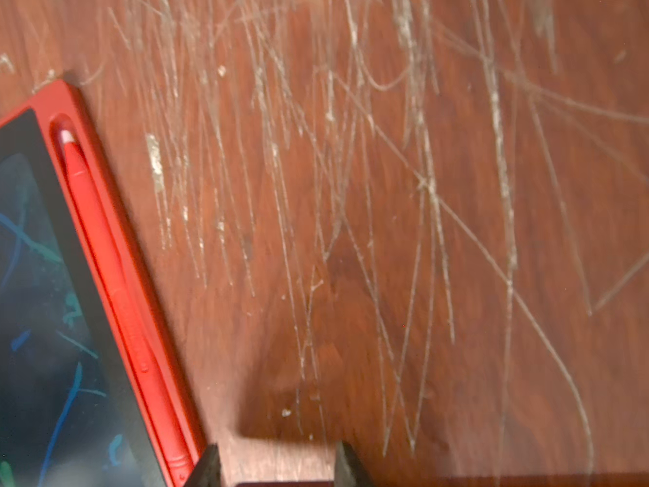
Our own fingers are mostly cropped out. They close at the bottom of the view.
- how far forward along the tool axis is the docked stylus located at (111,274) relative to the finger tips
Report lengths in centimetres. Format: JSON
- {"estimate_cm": 3.2}
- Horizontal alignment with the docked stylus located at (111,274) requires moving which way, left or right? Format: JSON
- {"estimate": "left"}
